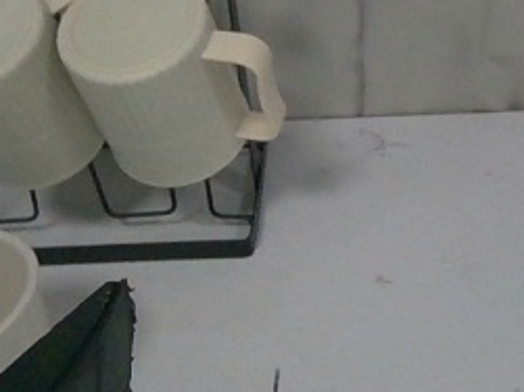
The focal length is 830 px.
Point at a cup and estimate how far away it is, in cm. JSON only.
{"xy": [151, 67], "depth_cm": 38.9}
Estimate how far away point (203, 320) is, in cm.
44.8
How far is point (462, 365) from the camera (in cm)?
41.8
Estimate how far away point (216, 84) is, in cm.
41.9
